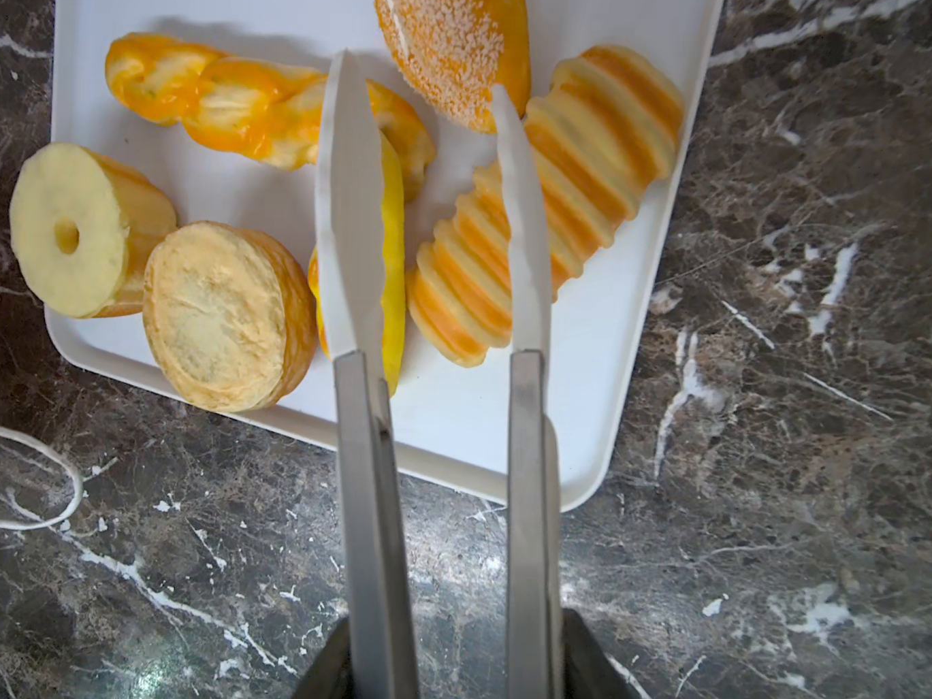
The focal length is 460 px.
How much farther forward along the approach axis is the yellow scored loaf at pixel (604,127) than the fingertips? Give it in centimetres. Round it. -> Around 15 cm to go.
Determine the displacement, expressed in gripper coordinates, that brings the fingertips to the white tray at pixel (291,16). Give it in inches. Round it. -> In the end effector's frame, the offset from the fingertips to the white tray at pixel (291,16) is 4 in to the left, 6 in up and 10 in forward.
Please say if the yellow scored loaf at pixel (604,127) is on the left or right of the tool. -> The yellow scored loaf at pixel (604,127)? right.
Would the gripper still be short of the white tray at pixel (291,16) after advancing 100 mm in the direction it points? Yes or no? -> Yes
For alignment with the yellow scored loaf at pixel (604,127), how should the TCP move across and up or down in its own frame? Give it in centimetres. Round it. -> Move 6 cm to the right and 9 cm up.
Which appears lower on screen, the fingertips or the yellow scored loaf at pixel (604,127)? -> The fingertips are lower in the image.
